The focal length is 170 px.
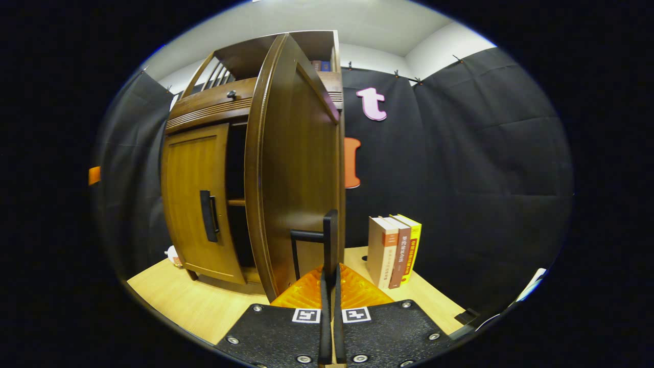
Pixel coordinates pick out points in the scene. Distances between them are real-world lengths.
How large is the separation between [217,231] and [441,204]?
3.808 ft

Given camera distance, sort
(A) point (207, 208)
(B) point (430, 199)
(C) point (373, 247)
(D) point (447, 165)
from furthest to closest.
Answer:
1. (B) point (430, 199)
2. (D) point (447, 165)
3. (C) point (373, 247)
4. (A) point (207, 208)

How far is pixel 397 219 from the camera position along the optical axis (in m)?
0.56

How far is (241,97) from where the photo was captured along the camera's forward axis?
0.33 metres

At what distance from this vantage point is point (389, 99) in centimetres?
96.7

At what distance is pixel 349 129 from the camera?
0.94 m

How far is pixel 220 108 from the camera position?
0.32m

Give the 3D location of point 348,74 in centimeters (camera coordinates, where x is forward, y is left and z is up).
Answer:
(94.7, -15.1, 96.5)

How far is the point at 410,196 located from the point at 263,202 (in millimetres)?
1032

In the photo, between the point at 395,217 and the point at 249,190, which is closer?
the point at 249,190

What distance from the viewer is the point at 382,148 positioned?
3.151ft

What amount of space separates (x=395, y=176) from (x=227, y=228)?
37.09 inches

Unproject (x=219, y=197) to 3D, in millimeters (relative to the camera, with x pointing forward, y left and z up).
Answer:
(350, 279, -26)

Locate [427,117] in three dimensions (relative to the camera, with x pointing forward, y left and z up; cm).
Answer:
(96.2, -74.4, 59.9)

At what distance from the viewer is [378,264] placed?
1.627 feet

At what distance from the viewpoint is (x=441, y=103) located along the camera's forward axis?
807 millimetres

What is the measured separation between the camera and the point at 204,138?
13.07 inches

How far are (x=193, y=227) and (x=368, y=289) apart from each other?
1.655ft

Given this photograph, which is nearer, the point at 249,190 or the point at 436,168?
the point at 249,190

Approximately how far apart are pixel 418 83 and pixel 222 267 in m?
1.84

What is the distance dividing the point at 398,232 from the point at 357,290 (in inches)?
16.32

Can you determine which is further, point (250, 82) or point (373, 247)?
point (373, 247)

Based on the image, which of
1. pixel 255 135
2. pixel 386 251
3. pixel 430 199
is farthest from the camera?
pixel 430 199
